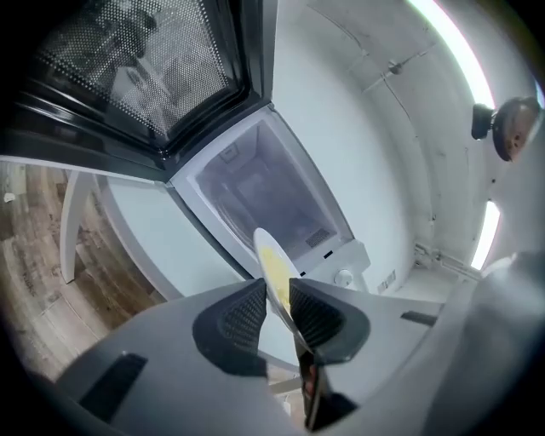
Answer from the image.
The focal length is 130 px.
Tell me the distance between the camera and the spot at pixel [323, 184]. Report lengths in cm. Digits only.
23.9
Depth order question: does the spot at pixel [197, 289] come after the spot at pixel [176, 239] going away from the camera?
no
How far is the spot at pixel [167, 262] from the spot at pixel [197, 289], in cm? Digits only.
5.1
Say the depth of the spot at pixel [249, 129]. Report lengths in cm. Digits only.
21.1
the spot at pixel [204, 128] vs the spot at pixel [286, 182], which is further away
spot at pixel [286, 182]
